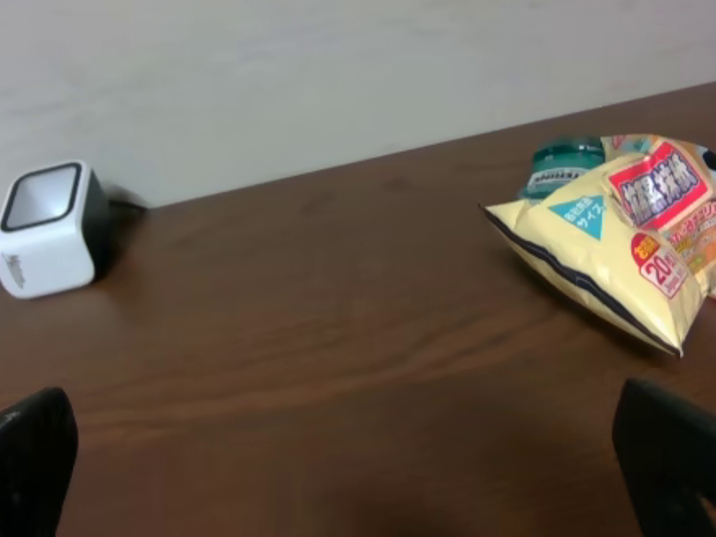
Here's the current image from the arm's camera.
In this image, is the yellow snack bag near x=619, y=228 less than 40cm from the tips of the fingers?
Yep.
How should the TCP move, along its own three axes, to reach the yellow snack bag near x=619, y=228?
Right 14.8cm, down 3.8cm, forward 18.5cm.
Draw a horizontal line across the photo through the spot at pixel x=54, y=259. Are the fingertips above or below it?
Below.
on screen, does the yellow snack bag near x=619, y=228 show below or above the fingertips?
Above.
